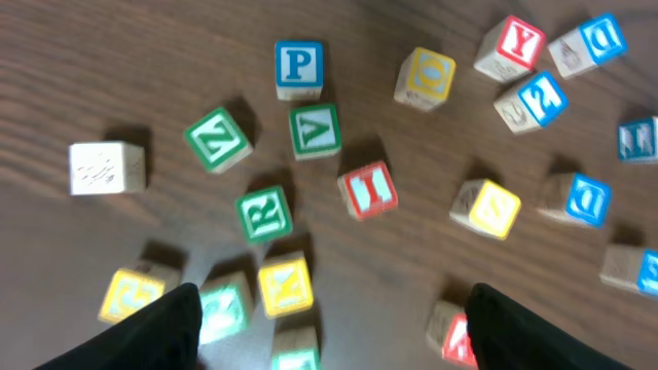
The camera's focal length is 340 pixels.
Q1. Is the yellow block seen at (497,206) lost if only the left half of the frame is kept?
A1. yes

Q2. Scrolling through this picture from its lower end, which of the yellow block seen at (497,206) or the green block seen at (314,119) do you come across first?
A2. the yellow block

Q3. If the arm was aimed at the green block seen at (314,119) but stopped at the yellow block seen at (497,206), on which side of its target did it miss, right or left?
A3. right

